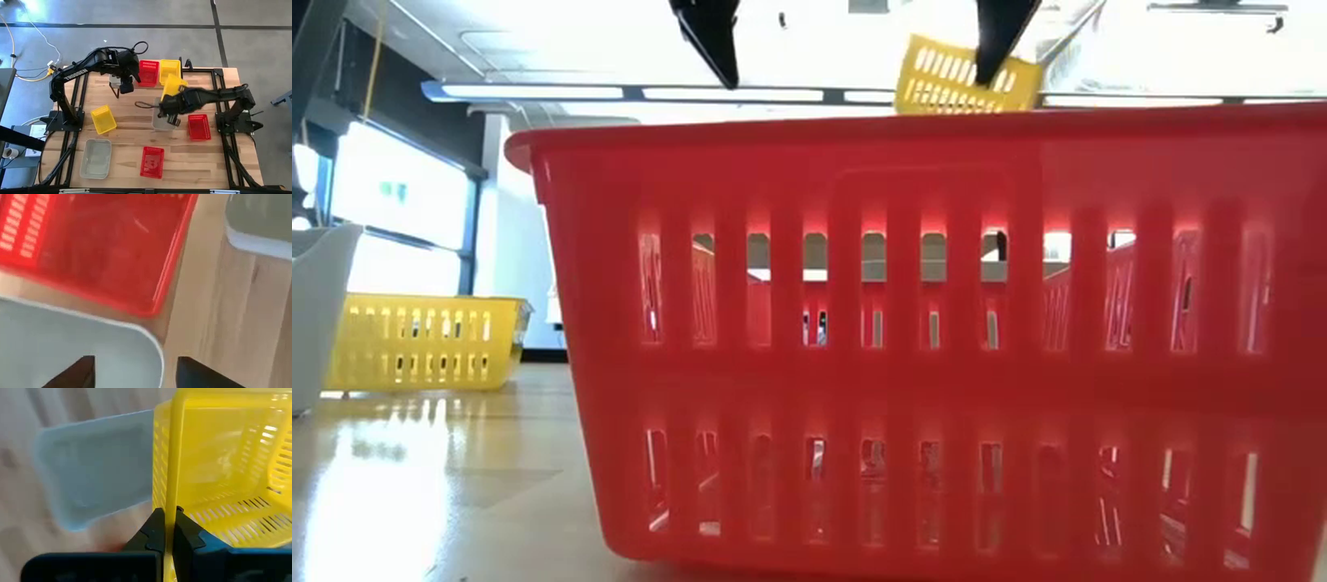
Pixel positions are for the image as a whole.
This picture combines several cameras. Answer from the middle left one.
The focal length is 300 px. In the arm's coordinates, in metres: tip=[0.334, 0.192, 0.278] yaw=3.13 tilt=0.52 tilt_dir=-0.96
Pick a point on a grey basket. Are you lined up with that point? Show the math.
Grey basket: at (30, 372)
Going straight down, the gripper lands at: (194, 347)
Gap right in the picture ≈ -0.145 m
Gap up in the picture ≈ -0.020 m
Picture right, in the arm's axes = (cos(yaw), sin(yaw)) = (cos(3.13), sin(3.13)) = (-1.000, 0.012)
Picture up, in the arm's axes = (-sin(yaw), cos(yaw)) = (-0.012, -1.000)
Move = gap right × picture right + gap up × picture up = -0.145 × (-1.000, 0.012) + (-0.020) × (-0.012, -1.000) = (0.145, 0.018) m
Goal = tip + move = (0.334, 0.192) + (0.145, 0.018) = (0.479, 0.210) m
Length of the move = √(0.145² + 0.018²) = 0.146 m
Lined up (within 0.02 m)? 0.146 ≥ 0.02, so no
